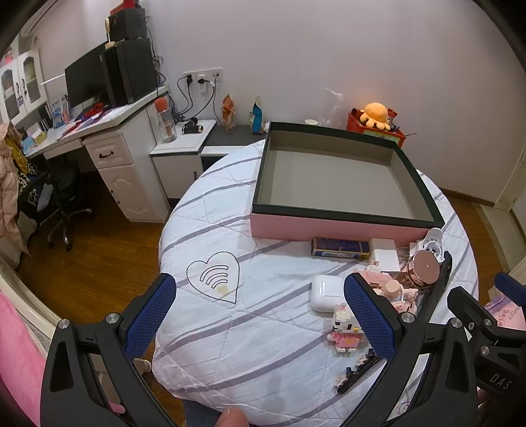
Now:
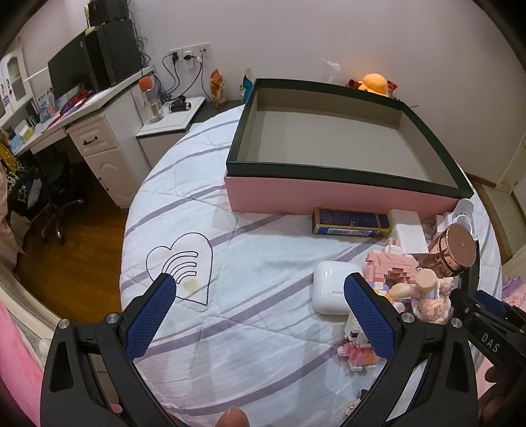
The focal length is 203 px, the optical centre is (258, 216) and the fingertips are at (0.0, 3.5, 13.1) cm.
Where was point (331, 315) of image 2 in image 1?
[323, 312]
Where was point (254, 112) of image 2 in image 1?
[268, 153]
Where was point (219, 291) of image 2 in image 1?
[244, 294]
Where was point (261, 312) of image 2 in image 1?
[274, 308]
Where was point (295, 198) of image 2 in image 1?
[300, 230]
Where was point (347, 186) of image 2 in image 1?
[339, 223]
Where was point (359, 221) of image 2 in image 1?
[345, 247]
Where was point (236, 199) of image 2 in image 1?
[257, 229]
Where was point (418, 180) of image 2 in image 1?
[394, 217]
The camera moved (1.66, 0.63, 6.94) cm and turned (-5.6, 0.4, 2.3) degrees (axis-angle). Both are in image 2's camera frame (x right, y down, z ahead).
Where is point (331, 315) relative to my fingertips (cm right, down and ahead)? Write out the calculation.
In image 1: (323, 312)
Lens distortion: too large to triangulate
Estimated depth ≈ 13.5 cm
Right of the camera ≈ 5.6 cm
Down from the camera ≈ 7.6 cm
From the fingertips = (right, down, depth) - fingertips = (5.6, 7.6, 13.5) - (0.0, 3.5, 13.1) = (5.6, 4.1, 0.4) cm
Is that point where the fingertips would close? no
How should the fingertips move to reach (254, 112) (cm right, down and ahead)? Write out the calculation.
In image 1: (268, 153)
Lens distortion: too large to triangulate
Estimated depth ≈ 28.8 cm
Right of the camera ≈ -0.6 cm
Down from the camera ≈ -16.3 cm
From the fingertips = (right, down, depth) - fingertips = (-0.6, -16.3, 28.8) - (0.0, 3.5, 13.1) = (-0.6, -19.8, 15.7) cm
Is that point where the fingertips would close? no
